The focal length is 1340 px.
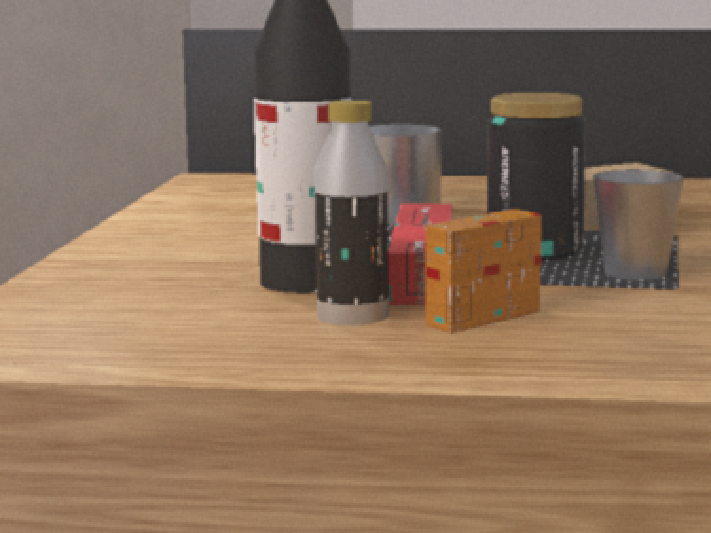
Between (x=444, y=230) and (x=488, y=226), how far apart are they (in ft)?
0.117

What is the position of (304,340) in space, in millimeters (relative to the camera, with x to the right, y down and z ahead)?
(-35, 51, 938)

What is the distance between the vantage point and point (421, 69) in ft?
5.371

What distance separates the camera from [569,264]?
113.8 centimetres

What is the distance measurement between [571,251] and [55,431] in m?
0.755

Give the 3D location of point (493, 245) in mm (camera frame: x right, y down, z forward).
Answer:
(99, -15, 957)

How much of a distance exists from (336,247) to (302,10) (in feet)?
0.631

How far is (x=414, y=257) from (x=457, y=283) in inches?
2.86

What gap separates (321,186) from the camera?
959 millimetres

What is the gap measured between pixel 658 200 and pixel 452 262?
0.718 feet

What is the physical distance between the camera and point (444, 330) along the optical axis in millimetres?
953

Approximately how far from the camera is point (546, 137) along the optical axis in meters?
1.121

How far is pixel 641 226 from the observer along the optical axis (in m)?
1.066

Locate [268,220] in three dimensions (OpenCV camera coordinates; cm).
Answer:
(-6.8, -3.6, 105.5)

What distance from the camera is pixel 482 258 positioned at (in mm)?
953

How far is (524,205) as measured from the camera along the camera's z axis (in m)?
1.138

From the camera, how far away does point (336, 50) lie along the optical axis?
1.025 meters
